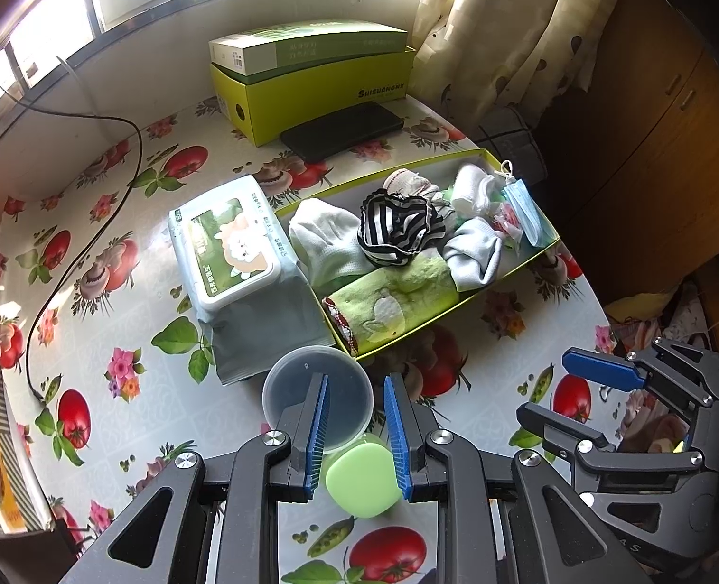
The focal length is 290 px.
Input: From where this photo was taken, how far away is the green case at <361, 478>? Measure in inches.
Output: Approx. 6.0 inches.
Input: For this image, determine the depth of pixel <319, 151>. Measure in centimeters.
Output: Approx. 32.6 centimeters.
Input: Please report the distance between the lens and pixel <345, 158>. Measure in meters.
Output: Approx. 0.335 meters.
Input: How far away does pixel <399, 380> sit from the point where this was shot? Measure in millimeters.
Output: Approx. 113 millimeters.
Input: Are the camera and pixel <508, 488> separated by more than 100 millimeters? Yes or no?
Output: No.
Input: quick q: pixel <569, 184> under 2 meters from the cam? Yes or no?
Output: Yes.
